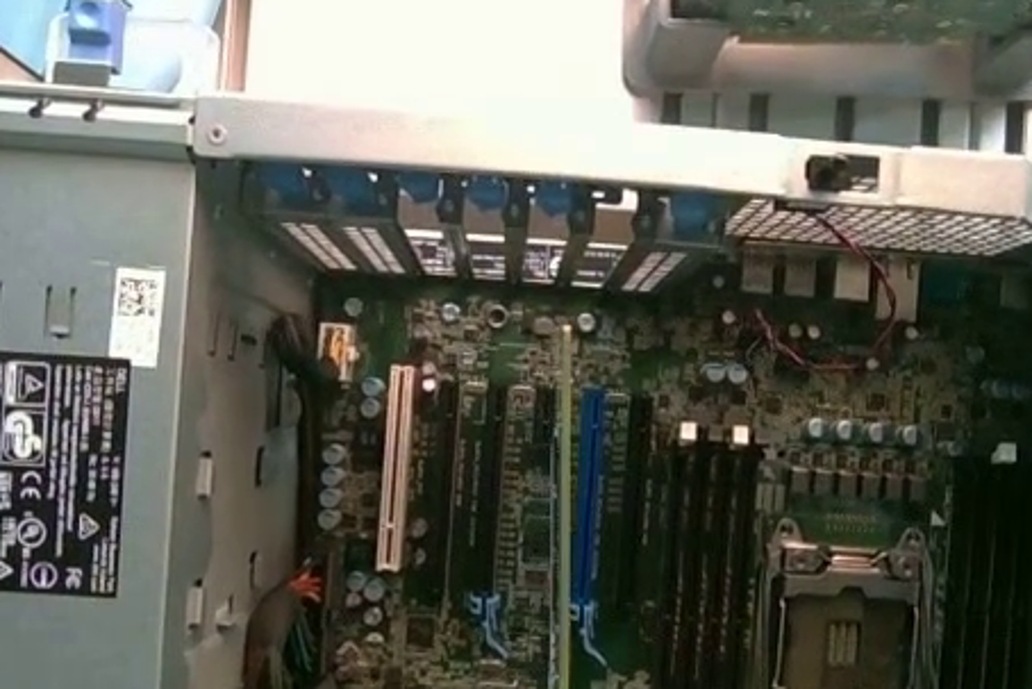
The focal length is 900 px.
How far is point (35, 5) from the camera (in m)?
0.371
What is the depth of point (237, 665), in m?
0.311
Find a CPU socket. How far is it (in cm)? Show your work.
Location: (844, 635)
Opposite edges: (757, 634), (932, 646)
Span in pixels = √((932 − 757)² + (646 − 634)²) = 175 px
Actual span ≈ 7.7 cm
Depth = focal length × actual span / span in pixels = 900 × 7.7 / 175 = 39.6 cm
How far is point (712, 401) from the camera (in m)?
0.388
